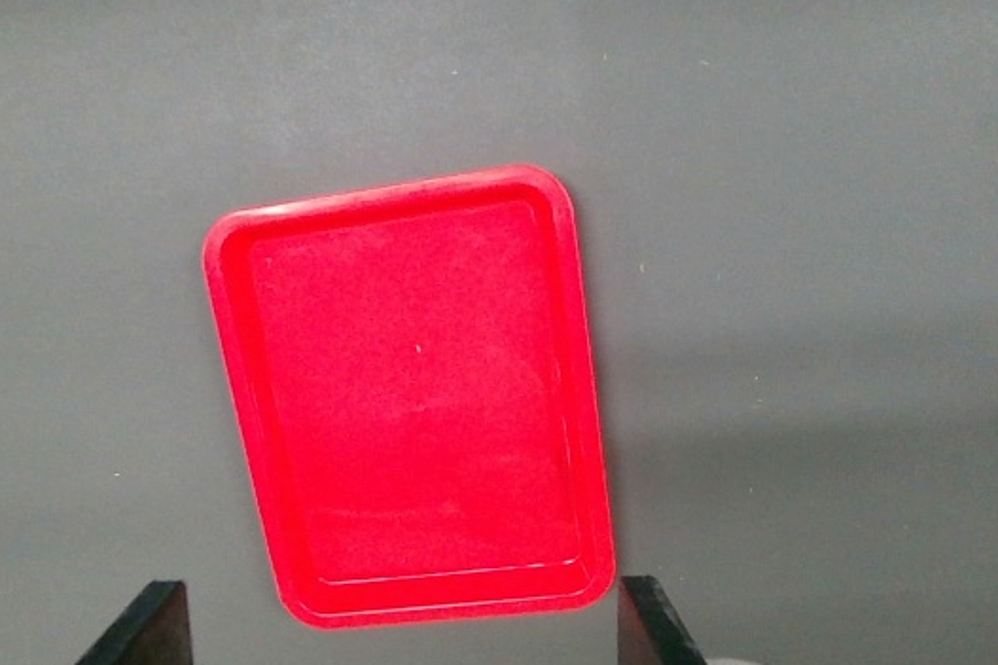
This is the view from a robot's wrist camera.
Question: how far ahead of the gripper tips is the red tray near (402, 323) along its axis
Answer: About 38.7 cm along the axis.

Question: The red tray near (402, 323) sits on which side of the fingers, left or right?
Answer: From what I can see, left.

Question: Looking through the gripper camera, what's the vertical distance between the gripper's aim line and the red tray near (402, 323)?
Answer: A correction of 4.8 cm up.

